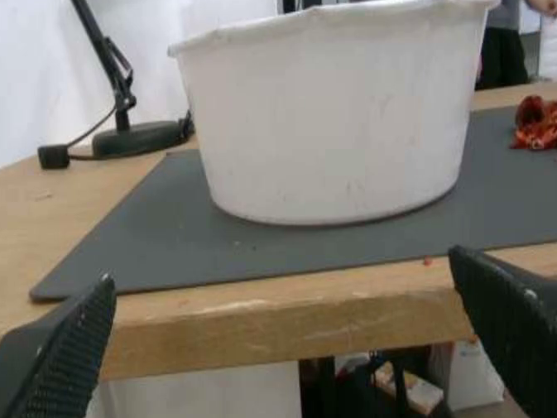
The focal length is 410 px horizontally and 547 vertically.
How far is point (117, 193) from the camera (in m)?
0.40
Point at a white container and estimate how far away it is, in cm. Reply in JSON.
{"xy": [333, 108], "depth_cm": 22.3}
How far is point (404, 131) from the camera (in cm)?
23.0
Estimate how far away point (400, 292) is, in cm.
16.0
